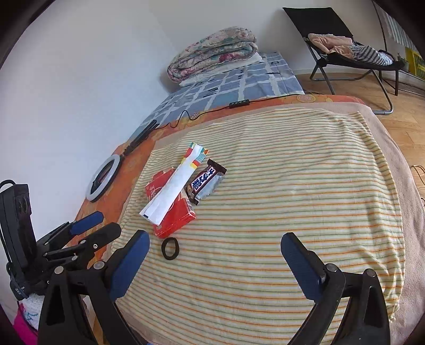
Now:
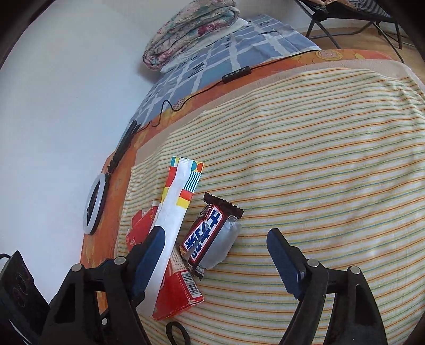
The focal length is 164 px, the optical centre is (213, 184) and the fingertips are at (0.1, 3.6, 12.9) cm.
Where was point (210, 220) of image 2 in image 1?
[208, 172]
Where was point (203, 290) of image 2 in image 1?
[196, 212]
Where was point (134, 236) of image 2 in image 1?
[154, 184]
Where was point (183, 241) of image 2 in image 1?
[191, 182]
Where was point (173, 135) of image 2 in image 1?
[190, 133]
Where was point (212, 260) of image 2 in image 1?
[205, 193]
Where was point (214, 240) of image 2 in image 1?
[209, 182]
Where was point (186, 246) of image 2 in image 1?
[192, 185]
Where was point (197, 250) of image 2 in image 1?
[198, 186]
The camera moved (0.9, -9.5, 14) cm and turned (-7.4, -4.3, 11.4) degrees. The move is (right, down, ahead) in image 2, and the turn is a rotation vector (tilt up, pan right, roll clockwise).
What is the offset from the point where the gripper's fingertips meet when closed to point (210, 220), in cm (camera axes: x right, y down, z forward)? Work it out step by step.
Match in image 1: (208, 172)
Lens distortion: small
Without the rotation = (208, 172) rotated by (7.4, 4.3, -11.4) degrees = (216, 151)
Shift in y = 151 - 220 = -69 px
Pixels from centre = 151 - 184 = -33 px
Depth = (focal length * move down - pixels from centre * move ahead) / shift = (164 * (-9.5) - (-33) * 14) / (-69) = (-1558 - (-462)) / (-69) = -1096 / (-69) = 15.9 cm
Right of the camera = (x - centre x) * depth / focal length = (210 - 213) * 15.9 / 164 = -0.3 cm
Down from the camera = (y - centre y) * depth / focal length = (220 - 184) * 15.9 / 164 = 3.5 cm
Offset = (right, down, depth) - fingertips = (-0.3, 3.5, 15.9) - (0.1, 3.6, 12.9) = (-0.4, -0.1, 3.0) cm
Between the fingers? no
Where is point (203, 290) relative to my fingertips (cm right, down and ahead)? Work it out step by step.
Match in image 1: (196, 212)
Lens distortion: too large to triangulate
Depth ~ 14.3 cm
Right of the camera ~ -1.0 cm
Down from the camera ~ 10.9 cm
Offset = (right, down, depth) - fingertips = (-1.0, 10.9, 14.3) - (0.1, 3.6, 12.9) = (-1.1, 7.3, 1.4) cm
Between the fingers? no
